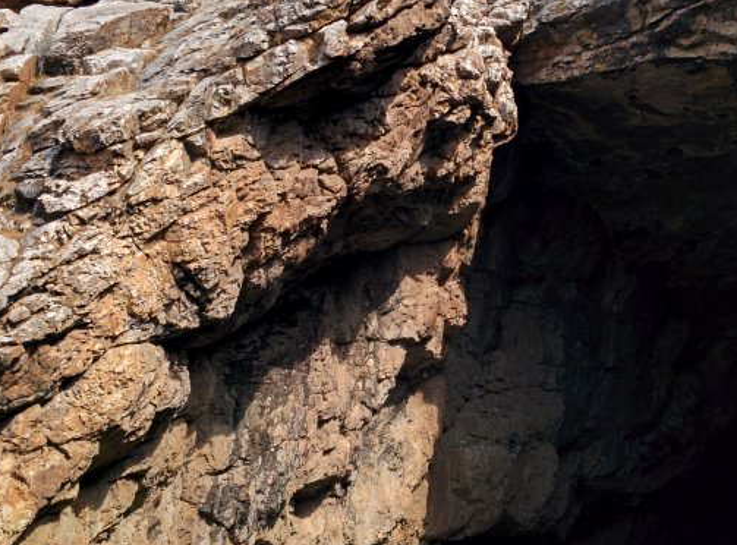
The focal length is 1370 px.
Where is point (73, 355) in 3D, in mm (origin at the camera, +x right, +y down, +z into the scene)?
(-2094, 589, 9776)

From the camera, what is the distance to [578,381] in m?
15.4

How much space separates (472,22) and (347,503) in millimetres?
4579

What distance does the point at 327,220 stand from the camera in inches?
455

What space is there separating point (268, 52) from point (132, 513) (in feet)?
12.4

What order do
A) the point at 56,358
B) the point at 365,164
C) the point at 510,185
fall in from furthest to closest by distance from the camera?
the point at 510,185 > the point at 365,164 > the point at 56,358

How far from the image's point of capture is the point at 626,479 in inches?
638

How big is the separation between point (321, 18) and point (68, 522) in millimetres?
4318

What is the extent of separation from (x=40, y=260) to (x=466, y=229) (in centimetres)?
486

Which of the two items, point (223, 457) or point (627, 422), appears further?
point (627, 422)

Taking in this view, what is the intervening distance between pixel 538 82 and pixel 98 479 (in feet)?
18.7

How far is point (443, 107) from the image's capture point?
11835mm

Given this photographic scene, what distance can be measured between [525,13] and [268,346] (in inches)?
156

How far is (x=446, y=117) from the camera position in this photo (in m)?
11.9

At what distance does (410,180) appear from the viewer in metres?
12.0

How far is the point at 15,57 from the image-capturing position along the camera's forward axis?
11.7 m

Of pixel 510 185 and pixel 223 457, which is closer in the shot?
pixel 223 457

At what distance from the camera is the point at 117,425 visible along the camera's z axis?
9953 millimetres

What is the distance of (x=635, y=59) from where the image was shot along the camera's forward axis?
41.3 ft

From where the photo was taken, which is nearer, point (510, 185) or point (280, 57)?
point (280, 57)

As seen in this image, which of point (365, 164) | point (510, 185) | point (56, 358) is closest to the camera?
point (56, 358)

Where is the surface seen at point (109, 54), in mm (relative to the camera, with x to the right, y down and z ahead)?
(-2233, -1875, 11853)

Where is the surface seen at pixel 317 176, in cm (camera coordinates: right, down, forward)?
(-42, -79, 1132)
